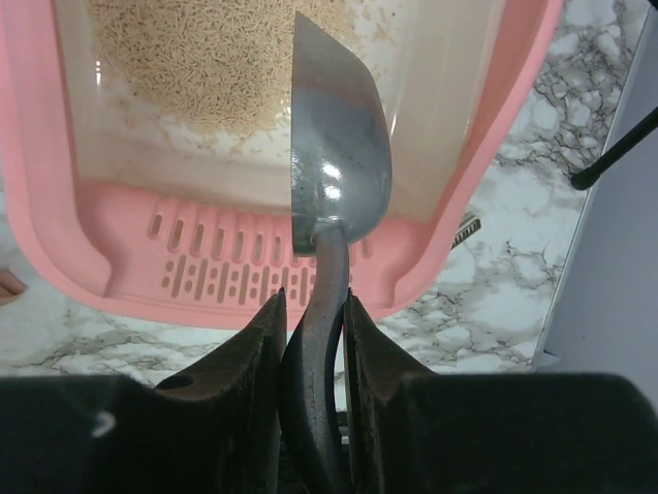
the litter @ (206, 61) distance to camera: 0.290 m
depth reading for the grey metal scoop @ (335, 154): 0.145 m
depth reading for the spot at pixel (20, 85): 0.171 m
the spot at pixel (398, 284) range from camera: 0.278 m
